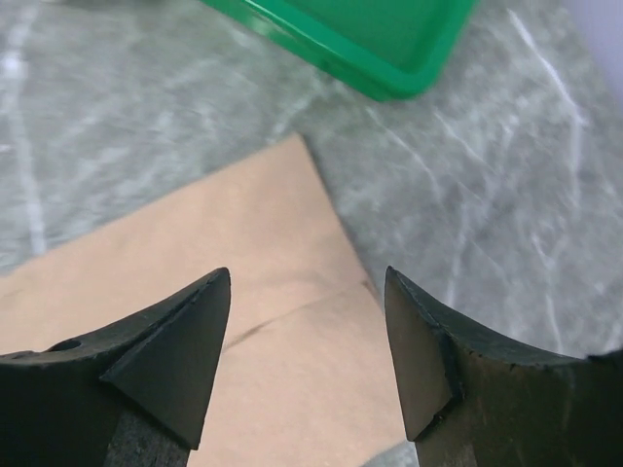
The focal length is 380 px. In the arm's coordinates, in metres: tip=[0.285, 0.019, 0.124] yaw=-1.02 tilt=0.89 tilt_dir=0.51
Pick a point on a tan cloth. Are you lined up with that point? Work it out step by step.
Tan cloth: at (306, 396)
Where the gripper would land if lowered vertically: (305, 260)
Error right in the picture ≈ 0.001 m
Error up in the picture ≈ -0.094 m
Picture right, in the arm's axes = (cos(yaw), sin(yaw)) = (cos(-1.02), sin(-1.02)) = (0.523, -0.852)
Picture up, in the arm's axes = (-sin(yaw), cos(yaw)) = (0.852, 0.523)
Move = error right * picture right + error up * picture up = 0.001 * (0.523, -0.852) + (-0.094) * (0.852, 0.523) = (-0.080, -0.050) m
Target = tip + move = (0.285, 0.019) + (-0.080, -0.050) = (0.205, -0.031) m
Distance to move = sqrt((-0.080)^2 + (-0.050)^2) = 0.094 m
Lined up (within 0.02 m)? 0.094 >= 0.02, so no
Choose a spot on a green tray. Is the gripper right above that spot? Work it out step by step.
Green tray: at (387, 48)
Where the gripper would land if lowered vertically: (305, 260)
Error right in the picture ≈ 0.058 m
Error up in the picture ≈ 0.151 m
Picture right, in the arm's axes = (cos(yaw), sin(yaw)) = (cos(-1.02), sin(-1.02)) = (0.523, -0.852)
Picture up, in the arm's axes = (-sin(yaw), cos(yaw)) = (0.852, 0.523)
Move = error right * picture right + error up * picture up = 0.058 * (0.523, -0.852) + 0.151 * (0.852, 0.523) = (0.159, 0.030) m
Target = tip + move = (0.285, 0.019) + (0.159, 0.030) = (0.444, 0.049) m
Distance to move = sqrt(0.159^2 + 0.030^2) = 0.162 m
Lined up (within 0.02 m)? 0.162 >= 0.02, so no
